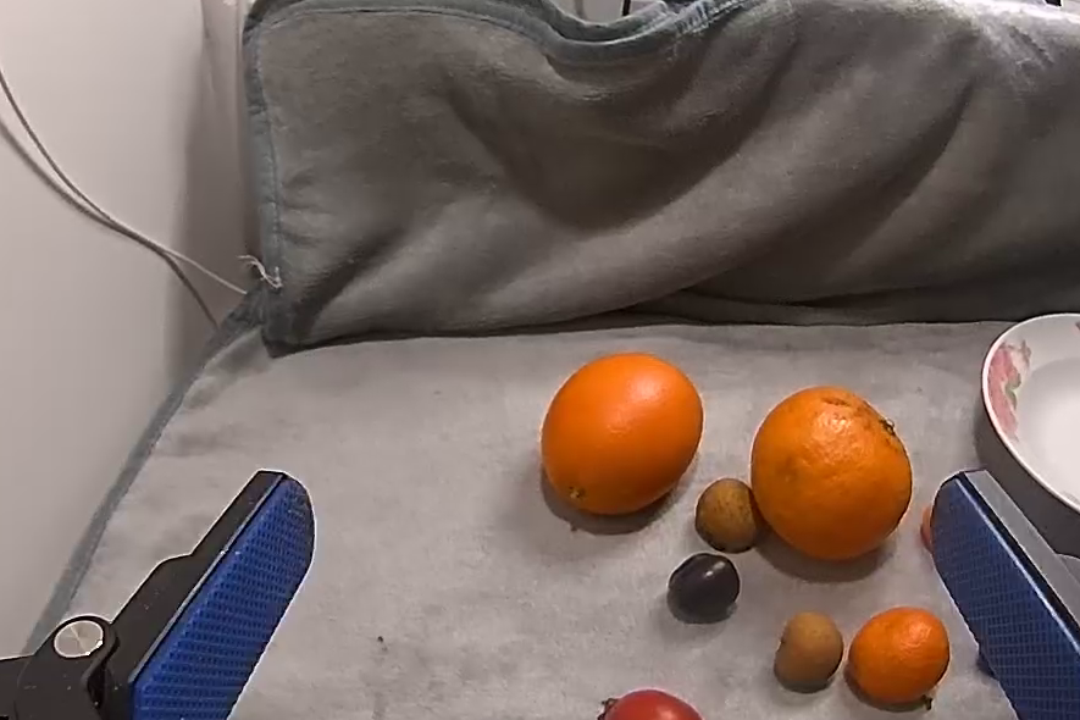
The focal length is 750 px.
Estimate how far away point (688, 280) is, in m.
0.413
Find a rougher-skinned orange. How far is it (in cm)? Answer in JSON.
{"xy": [830, 471], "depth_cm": 26.8}
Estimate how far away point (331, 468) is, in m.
0.326
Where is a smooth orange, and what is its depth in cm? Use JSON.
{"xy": [622, 431], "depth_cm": 29.7}
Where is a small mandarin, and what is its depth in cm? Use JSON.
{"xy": [897, 654], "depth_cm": 22.4}
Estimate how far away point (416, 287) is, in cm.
40.6
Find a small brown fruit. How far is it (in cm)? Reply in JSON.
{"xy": [726, 510], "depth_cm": 29.5}
